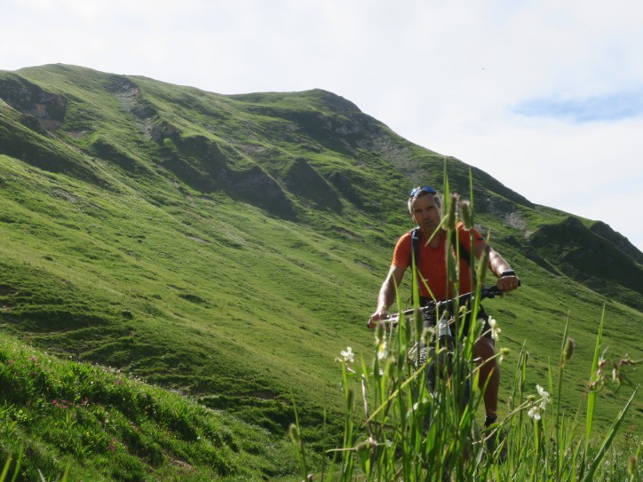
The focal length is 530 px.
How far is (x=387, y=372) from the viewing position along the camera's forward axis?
1720 millimetres

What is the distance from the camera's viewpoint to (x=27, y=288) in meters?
34.3

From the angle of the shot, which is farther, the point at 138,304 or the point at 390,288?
the point at 138,304

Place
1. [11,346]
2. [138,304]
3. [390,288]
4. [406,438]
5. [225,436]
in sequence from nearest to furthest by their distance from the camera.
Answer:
1. [406,438]
2. [390,288]
3. [11,346]
4. [225,436]
5. [138,304]

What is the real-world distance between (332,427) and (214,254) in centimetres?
5440

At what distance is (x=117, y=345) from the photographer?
101 ft

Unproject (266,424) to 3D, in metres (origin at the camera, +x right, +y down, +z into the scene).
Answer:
(-2.64, 8.82, 25.42)

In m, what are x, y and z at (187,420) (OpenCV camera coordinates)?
(-4.07, 5.46, 15.96)

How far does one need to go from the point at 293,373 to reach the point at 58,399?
2537cm

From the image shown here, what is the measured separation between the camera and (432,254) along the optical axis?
19.4 ft

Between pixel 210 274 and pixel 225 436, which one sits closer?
pixel 225 436

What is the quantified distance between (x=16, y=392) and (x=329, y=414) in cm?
2116

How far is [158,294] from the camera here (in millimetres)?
47667

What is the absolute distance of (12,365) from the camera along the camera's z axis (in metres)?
10.6

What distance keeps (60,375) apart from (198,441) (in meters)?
5.39

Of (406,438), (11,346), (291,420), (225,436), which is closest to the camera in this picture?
(406,438)

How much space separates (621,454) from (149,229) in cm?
7706

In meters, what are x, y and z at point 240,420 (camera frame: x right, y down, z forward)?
(-3.84, 8.46, 24.89)

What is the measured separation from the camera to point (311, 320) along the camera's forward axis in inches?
2428

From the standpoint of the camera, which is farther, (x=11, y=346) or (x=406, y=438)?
(x=11, y=346)

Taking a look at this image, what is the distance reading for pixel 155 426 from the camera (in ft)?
46.8

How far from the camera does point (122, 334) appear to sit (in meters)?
32.5

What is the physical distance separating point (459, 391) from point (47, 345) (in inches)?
1229
